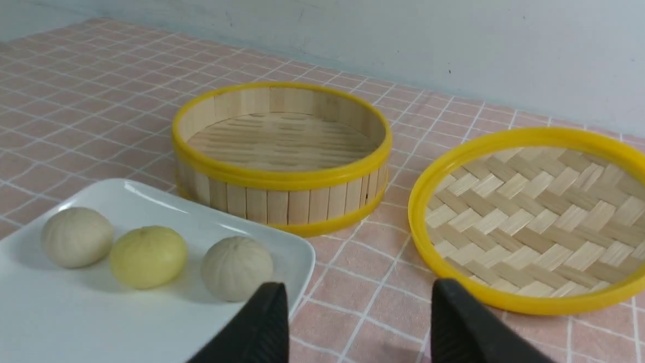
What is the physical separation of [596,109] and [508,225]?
1.159 ft

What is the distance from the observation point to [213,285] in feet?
1.207

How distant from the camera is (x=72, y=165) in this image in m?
0.546

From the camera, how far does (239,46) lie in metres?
0.913

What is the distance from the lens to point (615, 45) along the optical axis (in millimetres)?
654

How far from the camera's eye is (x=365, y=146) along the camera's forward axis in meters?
0.561

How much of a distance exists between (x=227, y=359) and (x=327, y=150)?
1.563 ft

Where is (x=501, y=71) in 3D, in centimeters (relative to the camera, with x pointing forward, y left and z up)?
(74.0, -26.7, 16.4)

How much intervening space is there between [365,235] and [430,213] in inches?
2.78

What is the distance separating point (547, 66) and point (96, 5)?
880 millimetres

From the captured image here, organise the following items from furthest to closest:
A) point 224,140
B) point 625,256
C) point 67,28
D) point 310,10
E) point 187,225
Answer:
point 67,28
point 310,10
point 224,140
point 187,225
point 625,256

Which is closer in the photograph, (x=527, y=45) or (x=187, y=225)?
(x=187, y=225)

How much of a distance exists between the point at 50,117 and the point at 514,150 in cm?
55.7

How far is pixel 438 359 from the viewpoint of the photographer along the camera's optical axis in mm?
108

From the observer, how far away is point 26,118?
24.91 inches

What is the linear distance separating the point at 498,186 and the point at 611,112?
0.319m

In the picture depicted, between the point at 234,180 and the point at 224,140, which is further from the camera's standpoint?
the point at 224,140

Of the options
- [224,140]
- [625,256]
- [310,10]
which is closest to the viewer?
[625,256]

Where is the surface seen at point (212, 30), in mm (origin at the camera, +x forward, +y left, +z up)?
(956, 207, 285)

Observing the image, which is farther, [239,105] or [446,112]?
[446,112]

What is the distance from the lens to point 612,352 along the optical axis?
0.358 metres

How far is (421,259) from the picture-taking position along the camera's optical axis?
44.0cm

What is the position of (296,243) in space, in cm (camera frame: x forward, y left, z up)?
(41.1, 2.1, -5.1)
